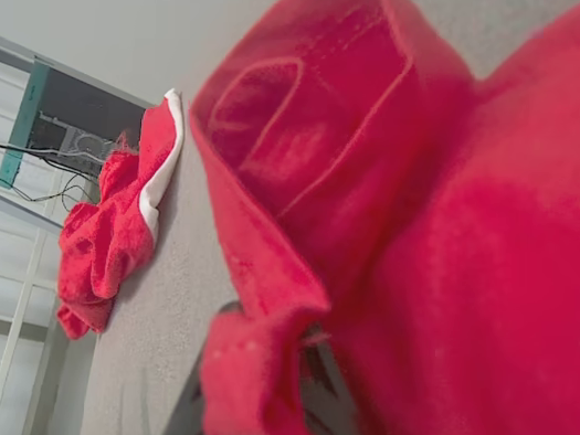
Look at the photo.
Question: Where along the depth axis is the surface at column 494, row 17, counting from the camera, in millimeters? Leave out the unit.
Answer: 201

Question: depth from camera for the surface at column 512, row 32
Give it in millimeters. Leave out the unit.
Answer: 190

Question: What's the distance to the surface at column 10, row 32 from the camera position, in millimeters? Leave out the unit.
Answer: 912

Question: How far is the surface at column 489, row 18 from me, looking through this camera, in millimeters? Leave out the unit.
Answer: 204

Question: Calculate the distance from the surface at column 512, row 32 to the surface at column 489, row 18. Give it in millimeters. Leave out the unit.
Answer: 17

